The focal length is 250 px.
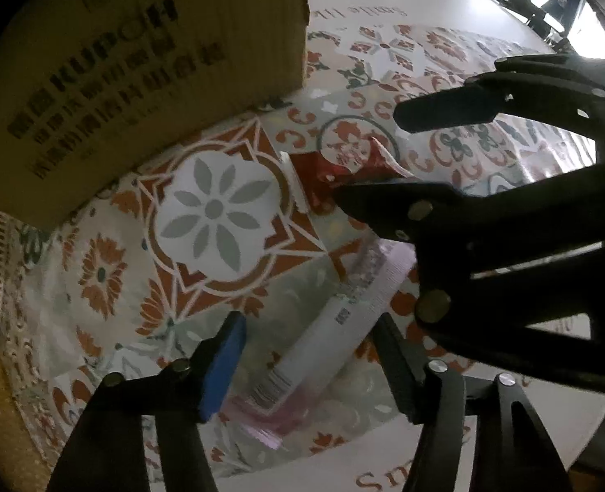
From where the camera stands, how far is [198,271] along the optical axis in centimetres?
12.7

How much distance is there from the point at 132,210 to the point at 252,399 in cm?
13.2

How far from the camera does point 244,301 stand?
0.405ft

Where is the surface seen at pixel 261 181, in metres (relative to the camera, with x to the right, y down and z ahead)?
(-0.023, -0.036, 0.137)

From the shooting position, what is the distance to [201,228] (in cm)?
13.2

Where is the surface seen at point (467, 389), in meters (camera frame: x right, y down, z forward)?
(0.053, 0.046, 0.059)

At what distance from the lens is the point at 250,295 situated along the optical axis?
0.12m

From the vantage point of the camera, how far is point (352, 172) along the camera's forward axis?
0.391ft

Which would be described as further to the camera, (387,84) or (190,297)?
(387,84)

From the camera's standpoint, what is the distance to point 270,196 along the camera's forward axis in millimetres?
135

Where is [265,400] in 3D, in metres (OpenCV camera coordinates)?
(-0.017, 0.068, 0.095)

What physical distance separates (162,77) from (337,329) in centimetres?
14.5

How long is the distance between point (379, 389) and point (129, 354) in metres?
0.15

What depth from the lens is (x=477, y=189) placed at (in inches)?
5.37

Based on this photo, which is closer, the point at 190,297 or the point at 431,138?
the point at 190,297

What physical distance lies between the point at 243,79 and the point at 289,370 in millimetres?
151

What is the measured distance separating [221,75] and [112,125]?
0.217 feet

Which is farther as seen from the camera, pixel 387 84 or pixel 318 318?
pixel 387 84

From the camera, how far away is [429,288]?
0.165 feet

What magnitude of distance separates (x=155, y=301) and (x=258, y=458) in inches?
4.25

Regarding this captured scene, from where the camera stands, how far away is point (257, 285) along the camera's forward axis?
0.12 metres
